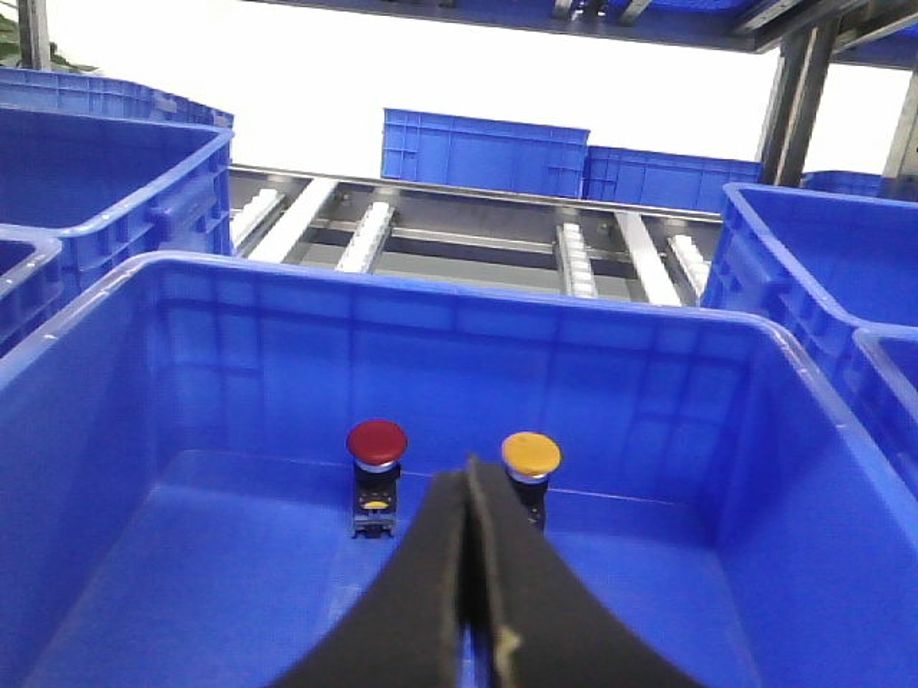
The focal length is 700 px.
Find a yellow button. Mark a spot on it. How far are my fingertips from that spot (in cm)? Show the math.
Where the fingertips would meet: at (468, 520), depth ≈ 11.7 cm
Yellow button: at (531, 452), depth ≈ 43.7 cm
Forward = object depth − fingertip depth = 43.7 − 11.7 = 32.0 cm
Right of the fingertips ≈ 4.1 cm
Down from the fingertips ≈ 4.5 cm
Distance = √(forward² + right² + down²) = √(32.0² + 4.1² + 4.5²) = 32.6 cm
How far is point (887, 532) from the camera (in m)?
0.304
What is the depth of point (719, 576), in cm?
45.6
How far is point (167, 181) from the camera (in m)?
0.572
